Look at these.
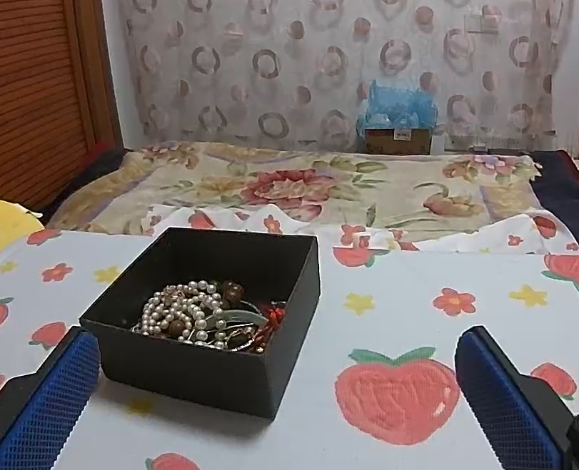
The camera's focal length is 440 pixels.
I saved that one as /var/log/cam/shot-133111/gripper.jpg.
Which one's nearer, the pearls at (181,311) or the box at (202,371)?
The box.
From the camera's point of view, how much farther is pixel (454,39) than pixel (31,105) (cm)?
76.7 cm.
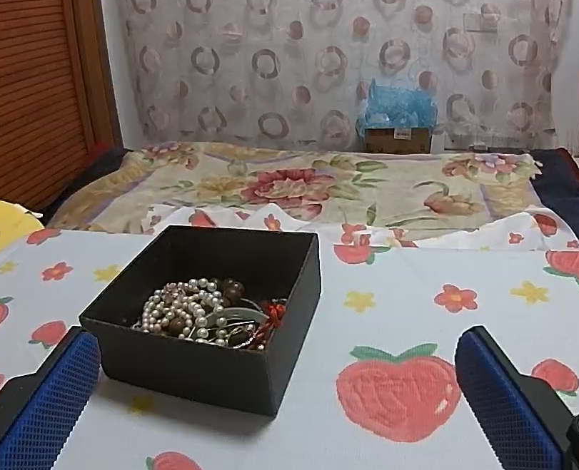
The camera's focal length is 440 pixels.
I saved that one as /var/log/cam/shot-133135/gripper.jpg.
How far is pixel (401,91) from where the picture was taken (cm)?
198.7 cm.
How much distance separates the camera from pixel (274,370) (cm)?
23.6 cm.
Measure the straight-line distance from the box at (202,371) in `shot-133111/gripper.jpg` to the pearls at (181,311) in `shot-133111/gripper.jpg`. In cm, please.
6.7 cm.
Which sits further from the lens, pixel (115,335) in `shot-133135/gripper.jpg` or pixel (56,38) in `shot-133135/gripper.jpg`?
Pixel (56,38) in `shot-133135/gripper.jpg`.
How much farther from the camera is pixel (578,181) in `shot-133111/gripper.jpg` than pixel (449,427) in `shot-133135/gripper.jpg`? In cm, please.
87.4 cm.
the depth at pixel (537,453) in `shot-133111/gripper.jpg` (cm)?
6.5 cm.
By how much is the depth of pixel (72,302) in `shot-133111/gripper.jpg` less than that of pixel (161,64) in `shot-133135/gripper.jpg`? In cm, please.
178.8 cm.
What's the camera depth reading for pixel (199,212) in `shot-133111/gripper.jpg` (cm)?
104.9 cm.
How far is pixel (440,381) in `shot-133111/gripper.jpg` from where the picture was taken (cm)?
26.3 cm.
